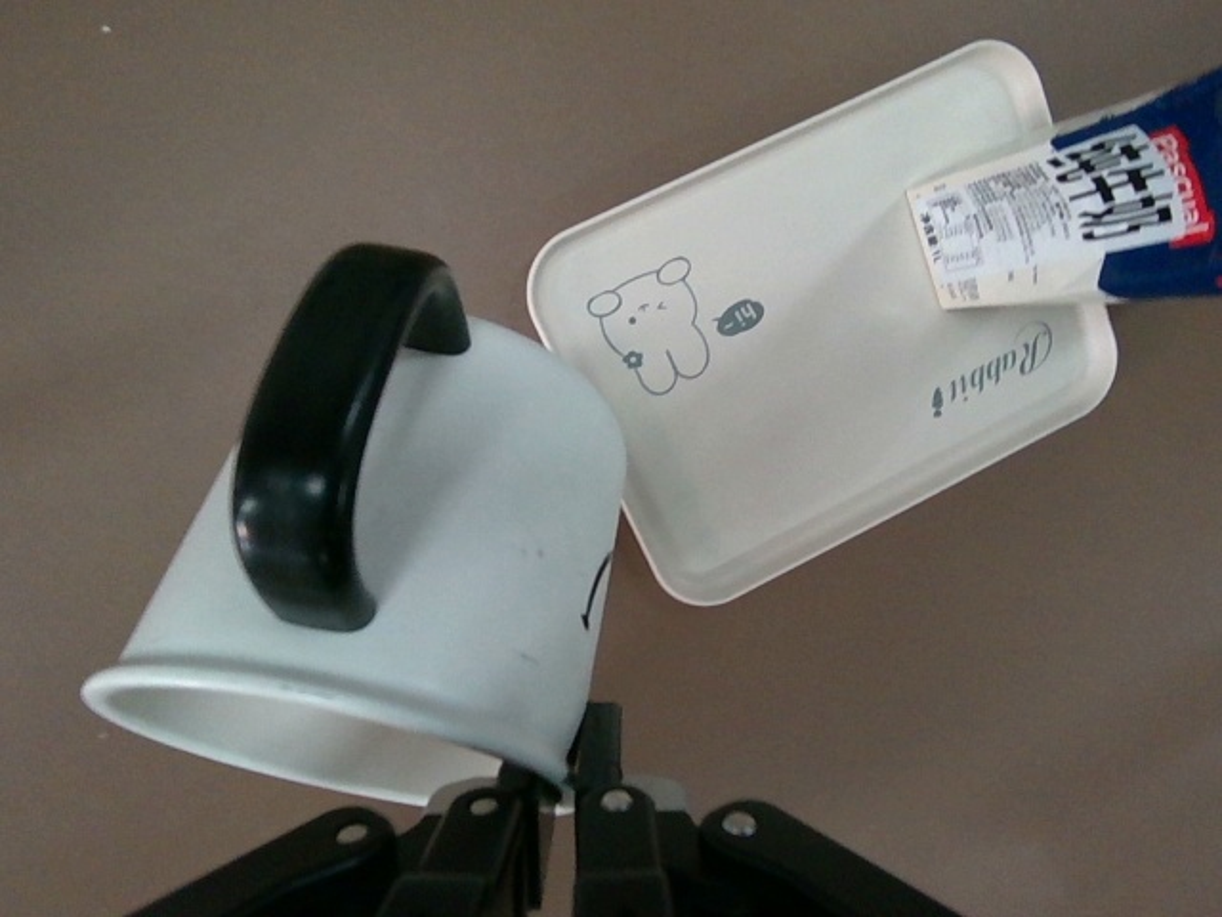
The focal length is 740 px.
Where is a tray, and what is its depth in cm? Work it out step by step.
Position in the image: (749, 310)
Edge pixels: (759, 144), (928, 495)
Span in the image = √((928 − 759)² + (495 − 144)²) = 390 px
True span ≈ 22.0 cm
Depth = focal length × true span ÷ span in the image = 740 × 22.0 ÷ 390 = 41.7 cm
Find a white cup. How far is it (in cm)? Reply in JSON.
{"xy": [388, 654], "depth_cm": 11.3}
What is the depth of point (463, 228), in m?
0.374
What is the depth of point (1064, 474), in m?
0.451
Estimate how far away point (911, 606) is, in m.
0.450
